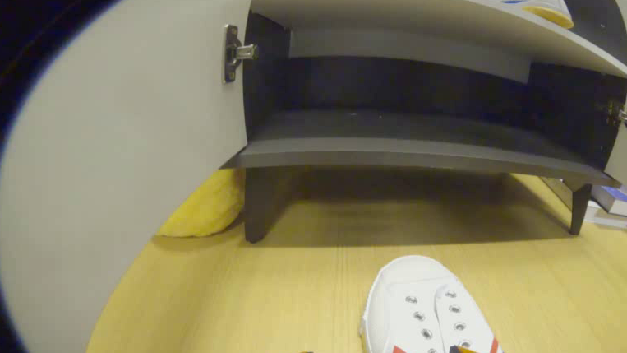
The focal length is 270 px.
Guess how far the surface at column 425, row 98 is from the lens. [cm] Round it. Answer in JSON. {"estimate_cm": 42}
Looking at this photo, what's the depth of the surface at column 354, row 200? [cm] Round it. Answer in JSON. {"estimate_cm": 35}
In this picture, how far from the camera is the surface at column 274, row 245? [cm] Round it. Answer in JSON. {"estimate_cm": 27}
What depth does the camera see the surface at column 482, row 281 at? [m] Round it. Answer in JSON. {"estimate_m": 0.18}
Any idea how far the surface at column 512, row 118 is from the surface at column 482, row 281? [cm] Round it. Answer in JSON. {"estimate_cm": 41}
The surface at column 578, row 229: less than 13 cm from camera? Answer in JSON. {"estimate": false}
